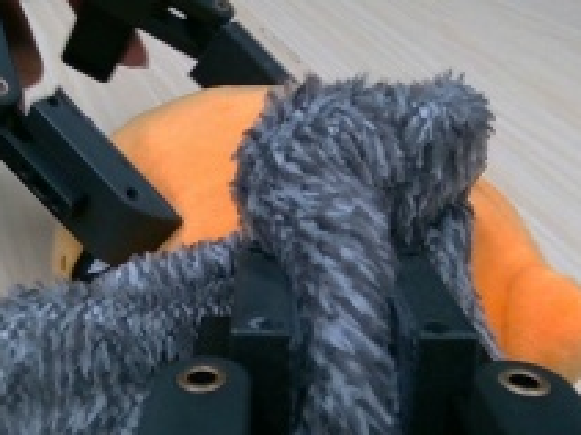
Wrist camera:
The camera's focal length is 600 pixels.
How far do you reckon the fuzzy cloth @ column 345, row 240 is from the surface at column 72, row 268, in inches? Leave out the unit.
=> 3.4
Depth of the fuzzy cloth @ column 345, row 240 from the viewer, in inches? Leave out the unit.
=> 3.2
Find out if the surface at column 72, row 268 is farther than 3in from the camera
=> yep
